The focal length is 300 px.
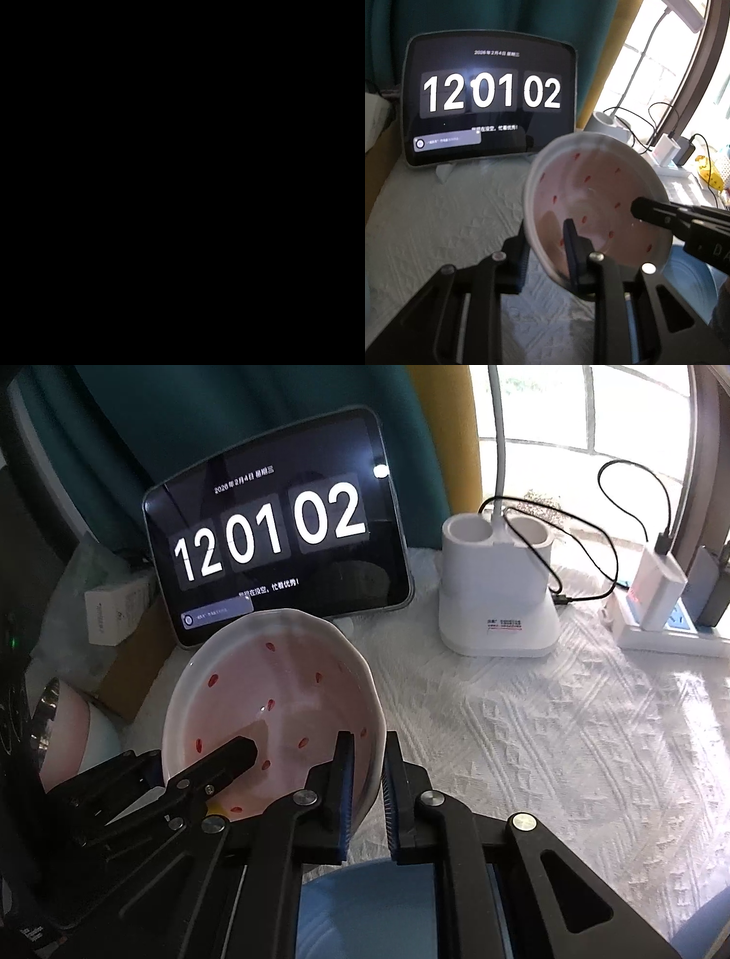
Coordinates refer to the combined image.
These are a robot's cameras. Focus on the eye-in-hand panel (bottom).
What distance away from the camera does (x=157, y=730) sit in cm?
24.6

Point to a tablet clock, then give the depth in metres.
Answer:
(277, 536), 0.231 metres

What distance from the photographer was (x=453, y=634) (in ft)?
0.741

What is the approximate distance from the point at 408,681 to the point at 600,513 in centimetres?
169.4

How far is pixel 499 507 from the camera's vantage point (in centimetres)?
19.1

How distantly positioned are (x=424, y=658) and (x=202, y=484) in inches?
9.97

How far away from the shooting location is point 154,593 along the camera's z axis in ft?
0.884

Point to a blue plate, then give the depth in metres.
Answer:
(369, 917), 0.123 metres

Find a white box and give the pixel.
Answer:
(117, 615)

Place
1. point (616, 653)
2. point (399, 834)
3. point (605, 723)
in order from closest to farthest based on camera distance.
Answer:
point (399, 834) → point (605, 723) → point (616, 653)

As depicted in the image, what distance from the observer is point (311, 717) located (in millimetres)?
165

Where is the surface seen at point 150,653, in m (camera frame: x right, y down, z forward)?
(-0.240, -0.010, 0.272)

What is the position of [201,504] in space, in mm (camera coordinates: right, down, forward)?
(-152, -146, 220)

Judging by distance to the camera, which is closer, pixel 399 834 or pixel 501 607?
pixel 399 834

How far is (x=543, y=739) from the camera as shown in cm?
16.9

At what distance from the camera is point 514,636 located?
21.1 centimetres

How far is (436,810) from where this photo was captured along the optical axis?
73 mm

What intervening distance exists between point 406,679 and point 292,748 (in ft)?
0.326

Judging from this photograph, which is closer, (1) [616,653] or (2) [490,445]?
(1) [616,653]

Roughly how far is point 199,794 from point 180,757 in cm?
3.4
